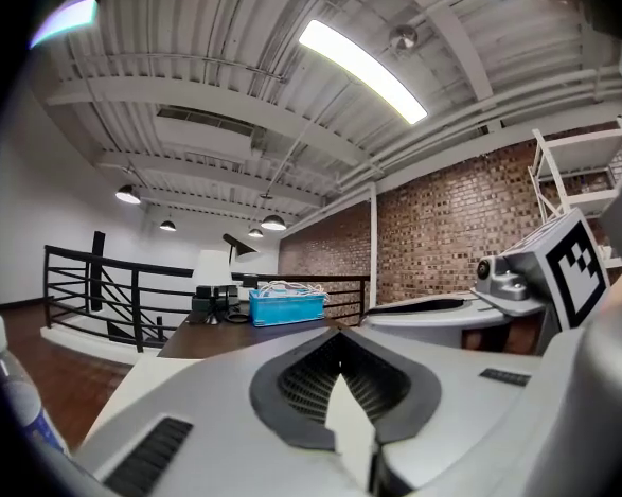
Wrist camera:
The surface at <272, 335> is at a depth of 25.1 in.
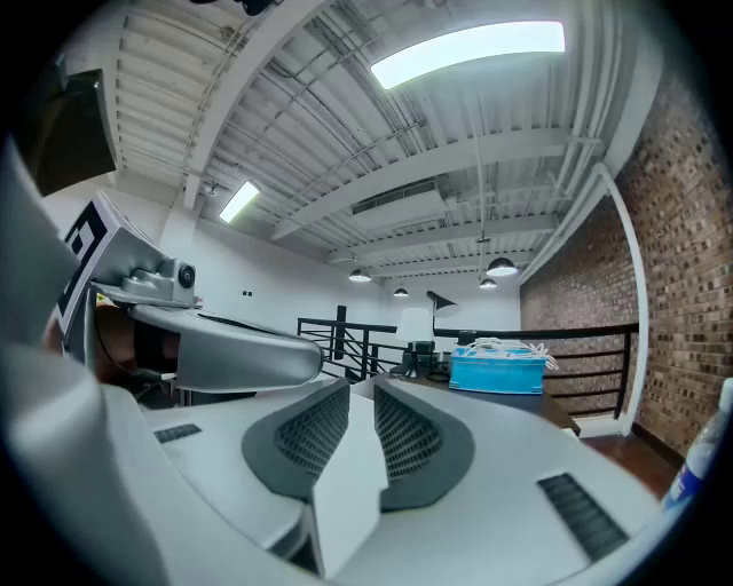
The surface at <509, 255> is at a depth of 138.7 in.
